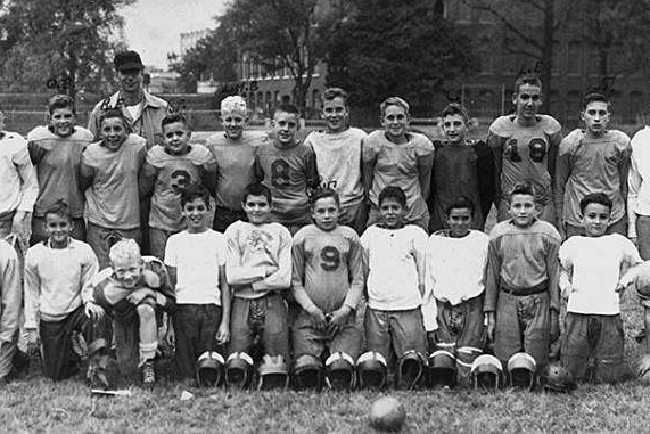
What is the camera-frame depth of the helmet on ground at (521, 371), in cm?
628.1
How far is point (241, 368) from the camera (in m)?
6.371
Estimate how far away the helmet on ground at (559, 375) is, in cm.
623.0
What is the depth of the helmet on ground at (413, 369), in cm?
641.4
